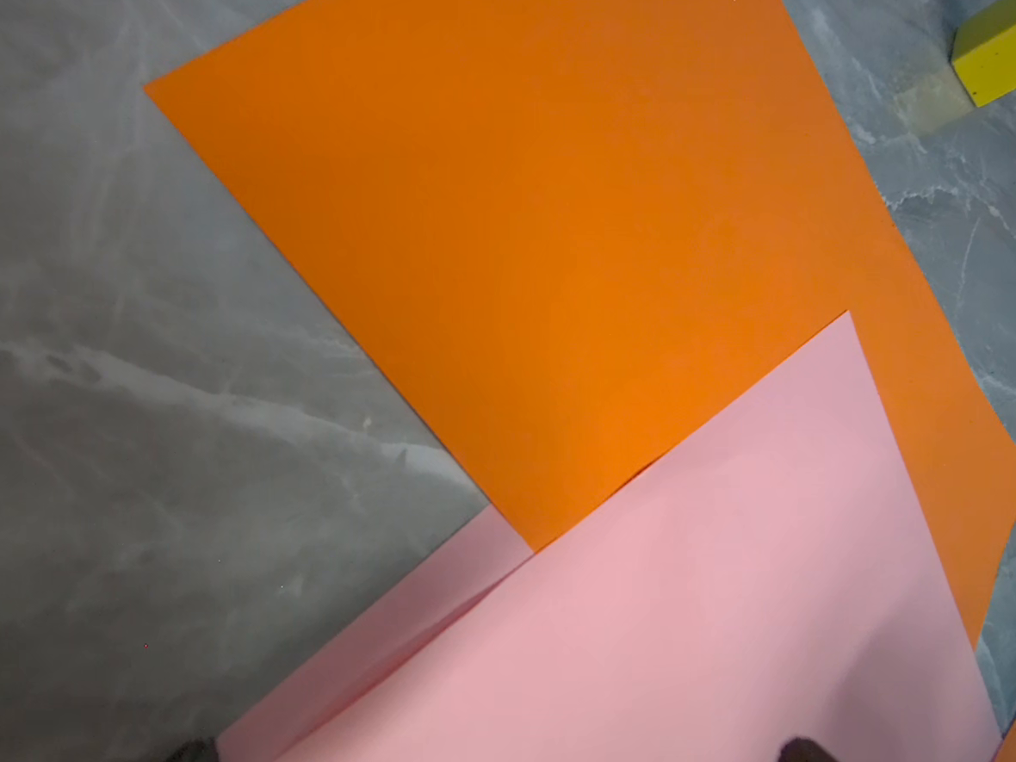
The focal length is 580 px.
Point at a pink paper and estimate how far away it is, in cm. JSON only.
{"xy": [484, 552], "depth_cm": 12.8}
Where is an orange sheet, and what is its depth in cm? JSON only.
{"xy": [530, 139], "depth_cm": 14.7}
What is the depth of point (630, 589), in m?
0.15
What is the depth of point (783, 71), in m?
0.21
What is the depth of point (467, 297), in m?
0.13
